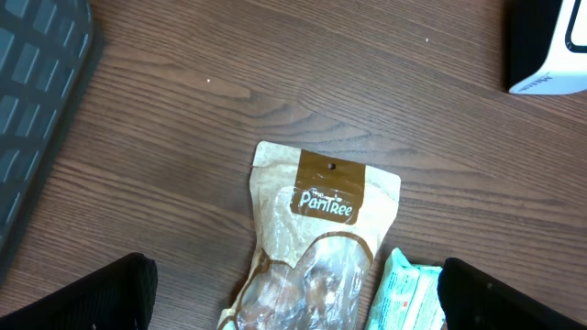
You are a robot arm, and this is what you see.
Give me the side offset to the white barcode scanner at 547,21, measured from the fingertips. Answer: right 239 mm
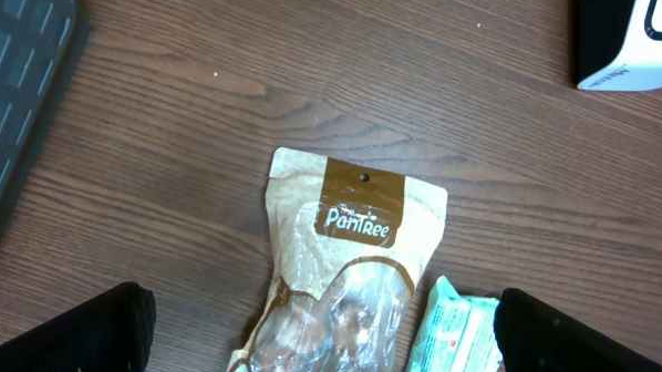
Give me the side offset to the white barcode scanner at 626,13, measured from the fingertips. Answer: right 234 mm
